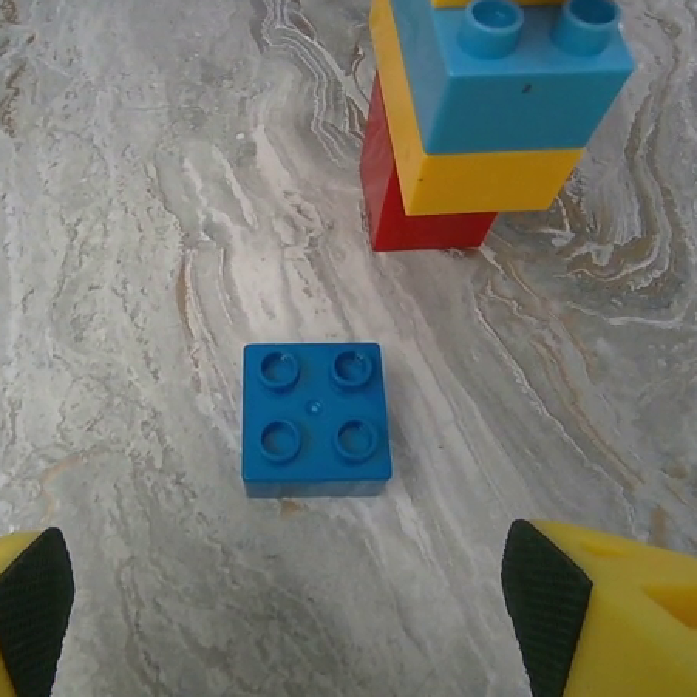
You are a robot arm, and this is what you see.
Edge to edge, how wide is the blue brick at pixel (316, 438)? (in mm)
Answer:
31
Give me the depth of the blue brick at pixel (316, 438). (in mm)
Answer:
129
